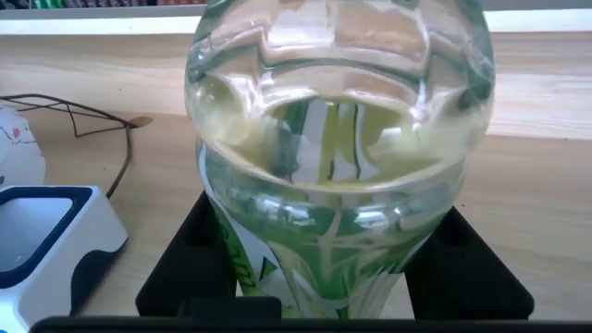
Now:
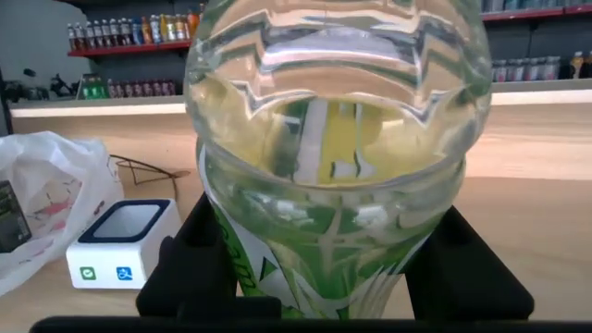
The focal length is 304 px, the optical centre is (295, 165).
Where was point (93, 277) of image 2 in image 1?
out of view
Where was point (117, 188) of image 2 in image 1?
[30, 150]
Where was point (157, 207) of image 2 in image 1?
[70, 201]
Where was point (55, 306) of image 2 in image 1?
out of view
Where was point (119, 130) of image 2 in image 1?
[47, 58]
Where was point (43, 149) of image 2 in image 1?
out of view
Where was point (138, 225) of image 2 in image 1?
[23, 242]
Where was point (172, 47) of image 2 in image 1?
out of view
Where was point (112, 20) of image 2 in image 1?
out of view
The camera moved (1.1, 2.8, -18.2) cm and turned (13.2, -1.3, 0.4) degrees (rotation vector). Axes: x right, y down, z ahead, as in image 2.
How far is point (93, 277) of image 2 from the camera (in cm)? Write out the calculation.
Match in image 1: out of view, so can't triangulate
Depth ≈ 34.8 cm
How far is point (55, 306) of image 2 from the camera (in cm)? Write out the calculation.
Match in image 1: out of view, so can't triangulate
Depth ≈ 33.7 cm
